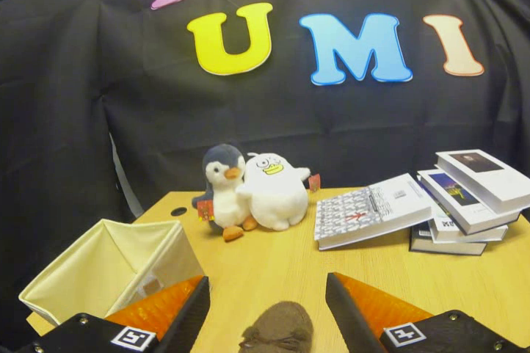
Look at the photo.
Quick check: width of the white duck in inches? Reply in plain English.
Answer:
Side to side, the width of the white duck is about 6.3 inches.
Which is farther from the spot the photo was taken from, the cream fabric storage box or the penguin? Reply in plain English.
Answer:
Depth comparison of the cream fabric storage box and the penguin: the farther is the penguin.
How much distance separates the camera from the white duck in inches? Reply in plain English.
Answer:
From the lens, the white duck is about 21.1 inches away.
